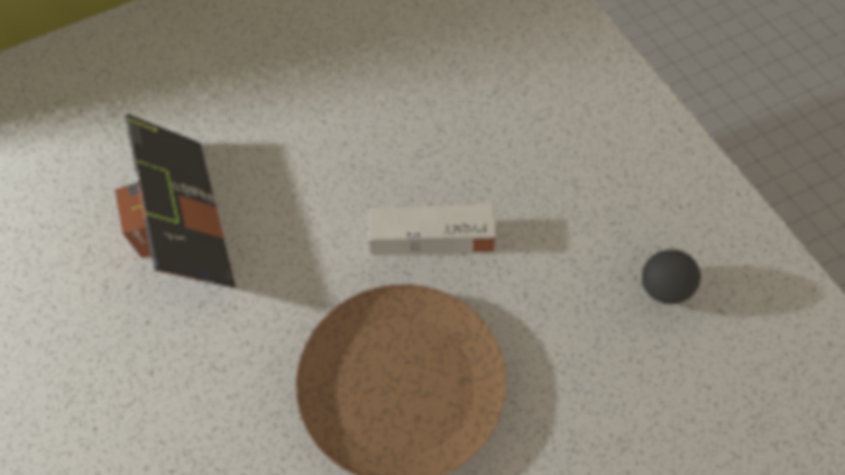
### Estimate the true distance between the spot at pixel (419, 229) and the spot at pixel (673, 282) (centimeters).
19.6 cm

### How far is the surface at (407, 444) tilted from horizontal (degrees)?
0 degrees

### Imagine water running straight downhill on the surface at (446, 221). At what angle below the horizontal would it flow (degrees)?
0 degrees

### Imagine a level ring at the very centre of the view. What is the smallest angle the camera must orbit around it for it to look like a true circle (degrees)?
30 degrees

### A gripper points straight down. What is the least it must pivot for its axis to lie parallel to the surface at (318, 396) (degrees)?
67 degrees

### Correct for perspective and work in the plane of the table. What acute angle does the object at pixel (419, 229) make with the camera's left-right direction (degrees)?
0 degrees

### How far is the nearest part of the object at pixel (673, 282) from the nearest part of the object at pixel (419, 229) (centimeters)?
11.5 cm

